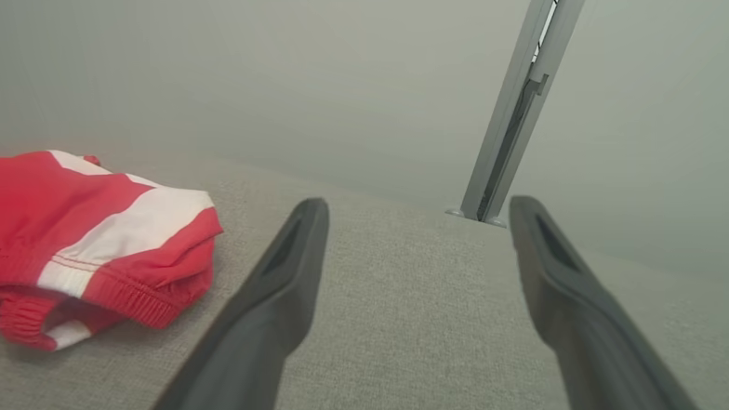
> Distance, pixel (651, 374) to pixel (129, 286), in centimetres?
approx. 23.8 cm
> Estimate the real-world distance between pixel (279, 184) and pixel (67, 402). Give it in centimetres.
approx. 27.1 cm
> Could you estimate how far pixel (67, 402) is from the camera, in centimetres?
approx. 22.8 cm
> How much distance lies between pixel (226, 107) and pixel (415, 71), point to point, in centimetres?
approx. 31.5 cm
